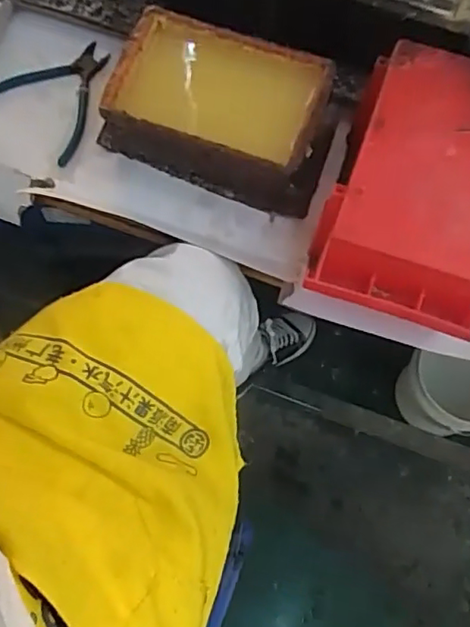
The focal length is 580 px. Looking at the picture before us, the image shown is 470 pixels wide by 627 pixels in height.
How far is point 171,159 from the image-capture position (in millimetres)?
628

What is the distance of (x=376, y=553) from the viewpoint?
4.074 ft

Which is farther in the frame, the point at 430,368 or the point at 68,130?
the point at 430,368

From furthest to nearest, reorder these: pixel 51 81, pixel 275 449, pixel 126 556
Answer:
pixel 275 449, pixel 51 81, pixel 126 556

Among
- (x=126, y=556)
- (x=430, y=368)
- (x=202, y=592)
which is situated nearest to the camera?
(x=126, y=556)

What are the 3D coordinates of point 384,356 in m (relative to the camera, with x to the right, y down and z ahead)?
(0.353, 0.111, 1.402)

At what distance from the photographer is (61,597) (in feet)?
1.249

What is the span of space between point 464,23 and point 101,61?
379 millimetres

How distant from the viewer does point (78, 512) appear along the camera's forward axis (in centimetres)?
43.4

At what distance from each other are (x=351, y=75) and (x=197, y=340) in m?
0.373

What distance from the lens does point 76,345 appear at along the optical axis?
497 millimetres

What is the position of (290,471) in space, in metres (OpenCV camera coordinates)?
(0.127, 0.373, 1.322)

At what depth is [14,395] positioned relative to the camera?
472 millimetres

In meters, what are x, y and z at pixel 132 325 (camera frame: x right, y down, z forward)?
(-0.090, 0.013, 0.505)

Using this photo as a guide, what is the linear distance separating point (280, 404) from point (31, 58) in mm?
911

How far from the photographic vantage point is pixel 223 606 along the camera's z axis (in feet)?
3.209

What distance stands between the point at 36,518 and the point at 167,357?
172 mm

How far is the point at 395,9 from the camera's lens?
0.619 meters

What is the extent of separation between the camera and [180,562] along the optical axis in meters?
0.467

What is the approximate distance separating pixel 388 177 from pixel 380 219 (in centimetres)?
4.1

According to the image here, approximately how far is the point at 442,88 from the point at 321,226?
0.157 meters

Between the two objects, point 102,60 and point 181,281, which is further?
point 102,60
